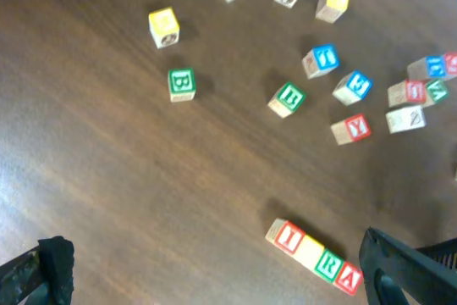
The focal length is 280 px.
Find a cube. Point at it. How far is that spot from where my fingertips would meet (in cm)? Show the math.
Where the fingertips would meet: pixel (205, 250), depth ≈ 9.5 cm
Cube: pixel (320, 60), depth ≈ 36.5 cm
Forward = object depth - fingertip depth = 36.5 - 9.5 = 27.0 cm
Right of the fingertips ≈ 15.0 cm
Down from the fingertips ≈ -15.7 cm
Total distance = √(forward² + right² + down²) = √(27.0² + 15.0² + (-15.7)²) = 34.6 cm
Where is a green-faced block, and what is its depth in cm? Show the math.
Location: (331, 263)
Opposite edges: (322, 277), (335, 255)
Span in the image = √((335 - 322)² + (277 - 255)²) = 26 px
Actual span ≈ 3.1 cm
Depth = focal length · actual span / span in the image = 280 · 3.1 / 26 = 33.4 cm
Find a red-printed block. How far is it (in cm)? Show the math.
Location: (289, 236)
Opposite edges: (282, 249), (296, 226)
Span in the image = √((296 - 282)² + (249 - 226)²) = 27 px
Actual span ≈ 3.3 cm
Depth = focal length · actual span / span in the image = 280 · 3.3 / 27 = 34.2 cm
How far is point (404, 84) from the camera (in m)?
0.38
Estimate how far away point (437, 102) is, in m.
0.39
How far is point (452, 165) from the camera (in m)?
0.41
